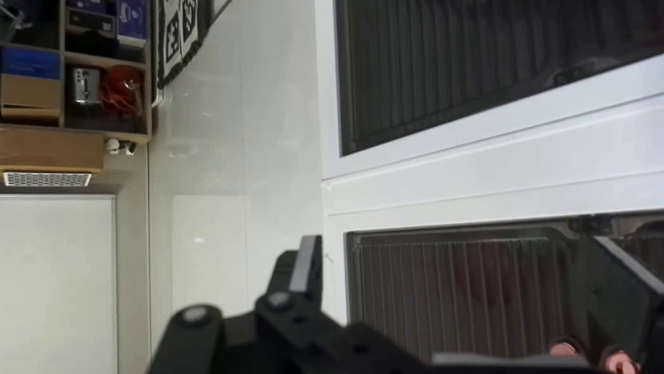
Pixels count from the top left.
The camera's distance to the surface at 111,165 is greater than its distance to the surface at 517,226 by 2.178 m.
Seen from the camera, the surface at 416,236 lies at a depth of 0.303 m.
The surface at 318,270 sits 0.140 m from the camera.
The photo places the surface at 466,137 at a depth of 0.259 m.
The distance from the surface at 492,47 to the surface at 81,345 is 2.517 m.
